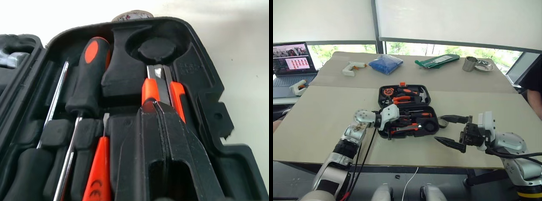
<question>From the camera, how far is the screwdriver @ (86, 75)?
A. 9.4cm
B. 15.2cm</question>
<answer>B</answer>
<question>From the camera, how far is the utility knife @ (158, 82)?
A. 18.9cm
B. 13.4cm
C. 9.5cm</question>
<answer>B</answer>
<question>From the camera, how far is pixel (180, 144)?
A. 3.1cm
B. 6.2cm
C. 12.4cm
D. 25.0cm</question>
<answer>B</answer>
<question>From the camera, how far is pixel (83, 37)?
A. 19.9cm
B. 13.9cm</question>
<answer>A</answer>
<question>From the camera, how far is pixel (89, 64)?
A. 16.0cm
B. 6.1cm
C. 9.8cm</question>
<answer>A</answer>
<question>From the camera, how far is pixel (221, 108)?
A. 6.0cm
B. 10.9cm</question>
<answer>B</answer>
